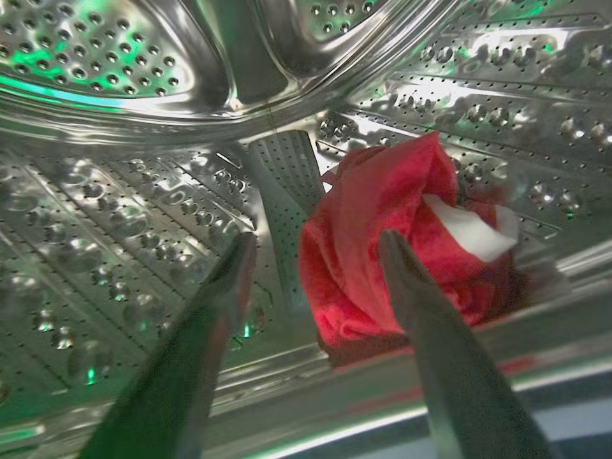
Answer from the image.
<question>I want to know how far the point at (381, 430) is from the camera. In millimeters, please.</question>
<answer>146</answer>
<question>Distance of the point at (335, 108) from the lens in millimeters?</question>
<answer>351</answer>
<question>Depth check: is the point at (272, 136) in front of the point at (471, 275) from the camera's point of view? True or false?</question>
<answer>false</answer>
